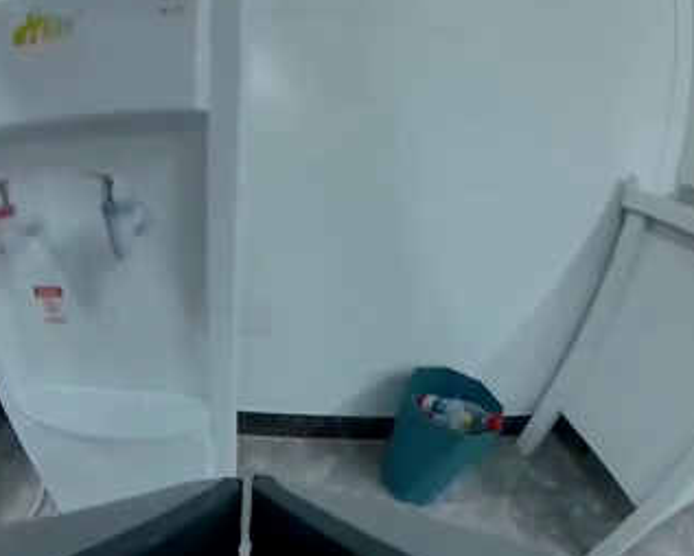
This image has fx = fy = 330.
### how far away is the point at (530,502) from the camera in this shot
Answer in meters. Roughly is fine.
About 0.81 m

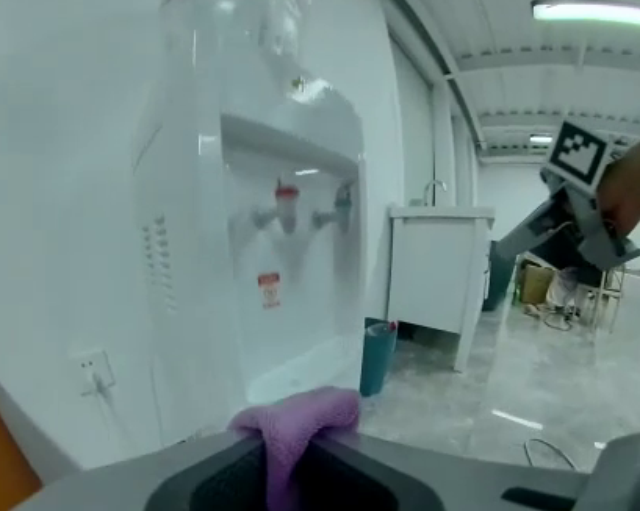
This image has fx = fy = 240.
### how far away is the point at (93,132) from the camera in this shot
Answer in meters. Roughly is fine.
About 0.36 m

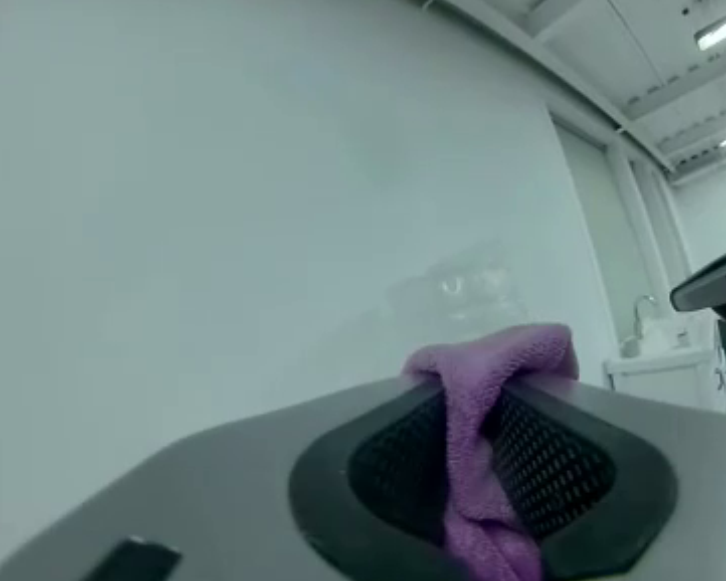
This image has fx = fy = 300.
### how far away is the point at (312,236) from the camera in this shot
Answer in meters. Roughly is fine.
About 0.75 m

